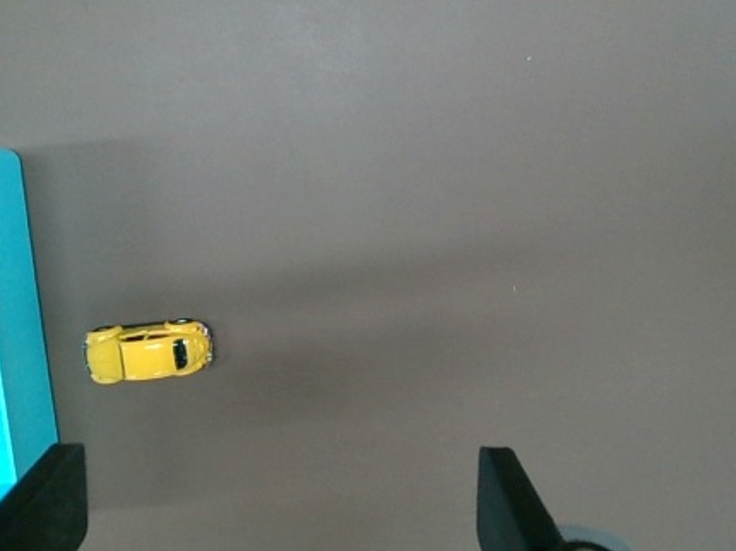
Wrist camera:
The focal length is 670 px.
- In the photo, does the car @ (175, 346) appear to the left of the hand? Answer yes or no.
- Yes
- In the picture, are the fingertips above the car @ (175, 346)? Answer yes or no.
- No
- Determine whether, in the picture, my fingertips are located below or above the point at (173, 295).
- Below
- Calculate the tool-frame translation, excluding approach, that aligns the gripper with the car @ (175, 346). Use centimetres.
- Left by 10.6 cm; down by 7.4 cm
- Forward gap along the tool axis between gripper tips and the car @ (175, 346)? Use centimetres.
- 33.8 cm
